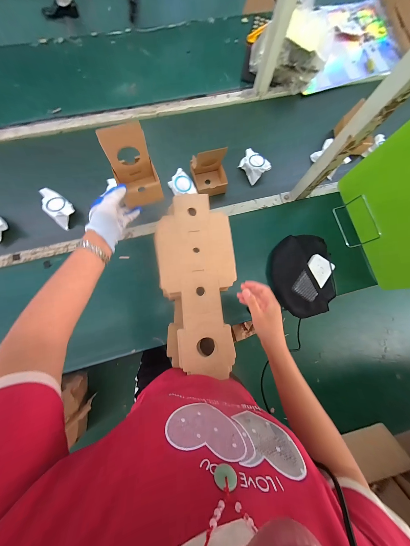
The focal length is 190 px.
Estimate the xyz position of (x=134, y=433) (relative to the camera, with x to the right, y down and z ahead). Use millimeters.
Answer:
(-80, 181, 215)

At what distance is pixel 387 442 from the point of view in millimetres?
1077

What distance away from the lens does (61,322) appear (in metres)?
0.316

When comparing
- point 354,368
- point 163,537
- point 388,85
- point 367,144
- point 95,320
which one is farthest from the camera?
point 354,368

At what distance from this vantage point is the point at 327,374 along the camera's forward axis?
1522 millimetres

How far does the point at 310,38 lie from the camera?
0.641 meters

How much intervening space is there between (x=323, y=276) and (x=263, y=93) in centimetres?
72.6

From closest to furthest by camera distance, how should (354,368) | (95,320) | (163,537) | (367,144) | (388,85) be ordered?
(163,537) → (388,85) → (95,320) → (367,144) → (354,368)

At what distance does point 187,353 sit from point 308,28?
3.541ft

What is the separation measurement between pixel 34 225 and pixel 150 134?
530 mm

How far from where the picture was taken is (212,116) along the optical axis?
0.682m

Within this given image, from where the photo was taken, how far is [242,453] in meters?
0.218

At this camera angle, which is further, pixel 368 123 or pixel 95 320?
pixel 95 320

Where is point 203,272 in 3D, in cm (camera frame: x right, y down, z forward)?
(-0.3, -0.1, 48.4)

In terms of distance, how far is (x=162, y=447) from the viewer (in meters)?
0.203

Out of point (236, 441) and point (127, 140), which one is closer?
point (236, 441)

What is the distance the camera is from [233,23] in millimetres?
789

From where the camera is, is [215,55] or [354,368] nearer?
[215,55]

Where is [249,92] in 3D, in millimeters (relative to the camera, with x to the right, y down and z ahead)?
(171, -697, 736)

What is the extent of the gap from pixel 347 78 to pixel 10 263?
148.6 cm

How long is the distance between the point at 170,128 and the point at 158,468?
0.853m

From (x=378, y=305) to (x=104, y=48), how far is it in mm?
2011

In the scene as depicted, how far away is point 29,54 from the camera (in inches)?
27.17
